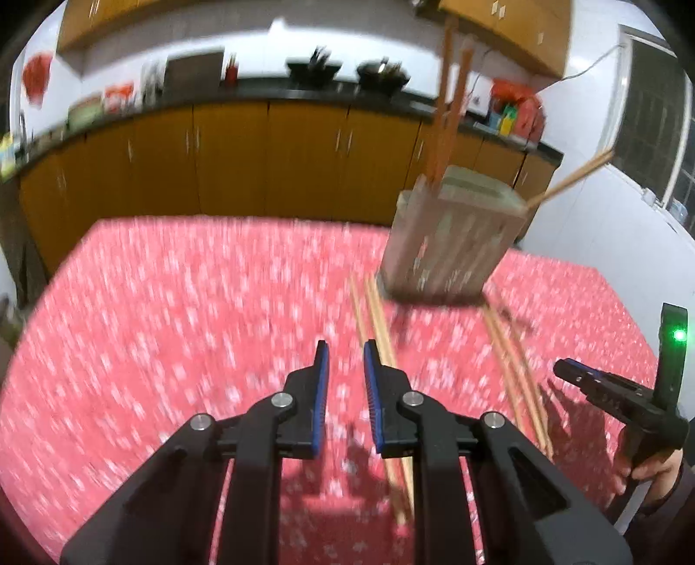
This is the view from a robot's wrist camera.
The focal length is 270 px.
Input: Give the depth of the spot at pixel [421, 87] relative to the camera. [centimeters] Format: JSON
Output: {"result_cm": 146.7}
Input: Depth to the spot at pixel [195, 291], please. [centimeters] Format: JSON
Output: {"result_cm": 26.7}
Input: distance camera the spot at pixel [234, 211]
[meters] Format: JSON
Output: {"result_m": 1.380}
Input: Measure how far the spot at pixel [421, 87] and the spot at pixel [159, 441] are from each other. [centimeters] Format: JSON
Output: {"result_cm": 212.9}
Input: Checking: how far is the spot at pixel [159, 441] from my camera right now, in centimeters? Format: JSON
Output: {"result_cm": 14.6}
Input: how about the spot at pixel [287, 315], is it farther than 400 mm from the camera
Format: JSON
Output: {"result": false}
